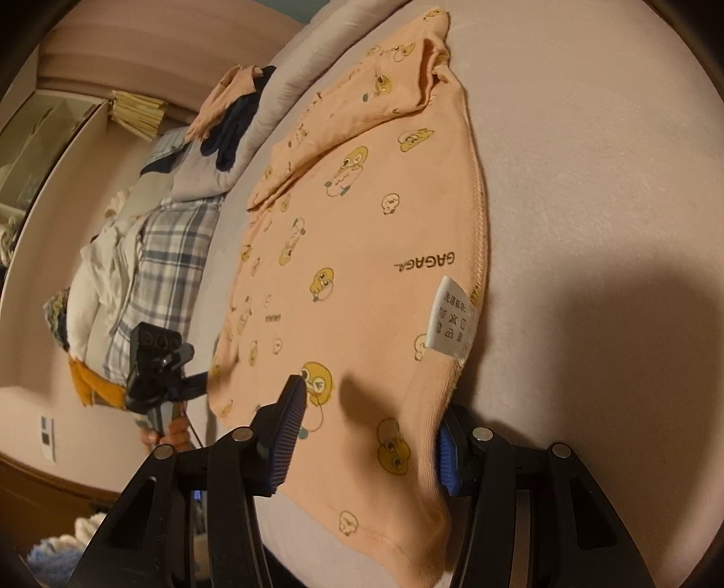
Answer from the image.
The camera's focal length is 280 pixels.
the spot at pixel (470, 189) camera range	9.7 centimetres.
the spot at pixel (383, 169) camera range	14.3 centimetres.
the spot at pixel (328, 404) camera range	13.0 centimetres.
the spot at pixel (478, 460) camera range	6.5 centimetres.
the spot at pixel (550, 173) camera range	7.2 centimetres.
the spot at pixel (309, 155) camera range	21.8 centimetres.
